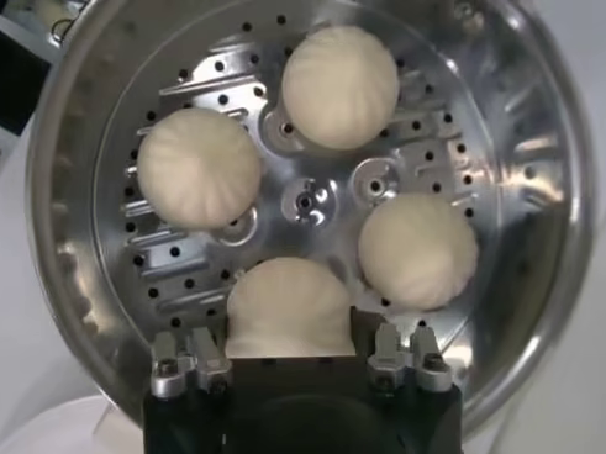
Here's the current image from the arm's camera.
Tell me the depth offset from the surface at (63,85) to the surface at (128,300).
1) 5.0 inches 2) 10.8 inches 3) 2.3 inches 4) 1.0 inches

3)

Let me know whether the surface at (564,269) is farther from the camera than 16 inches.
1) Yes 2) No

2)

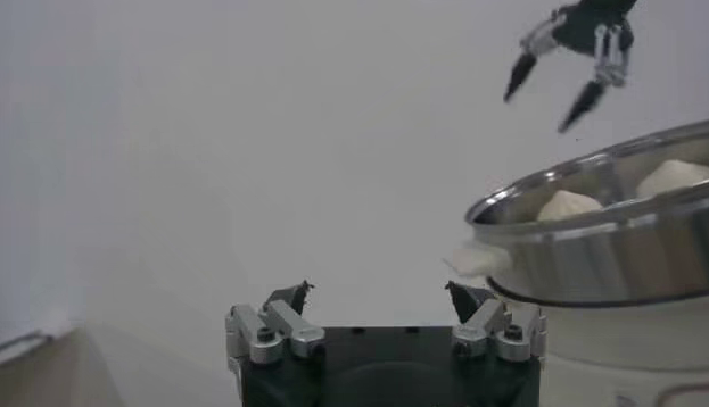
Let me know whether the surface at (184,119) is farther from the camera than 60 inches.
1) Yes 2) No

2)

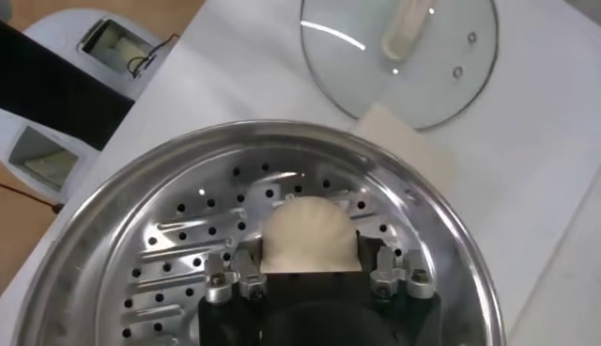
Let me know whether the surface at (560,248) is farther from the camera than 8 inches.
1) No 2) Yes

2)

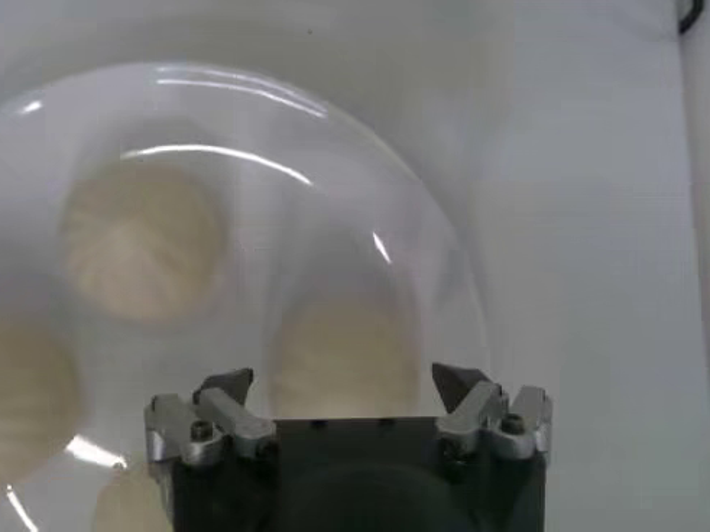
Let me know whether the surface at (625,399) is farther from the camera than 5.7 inches.
1) No 2) Yes

2)

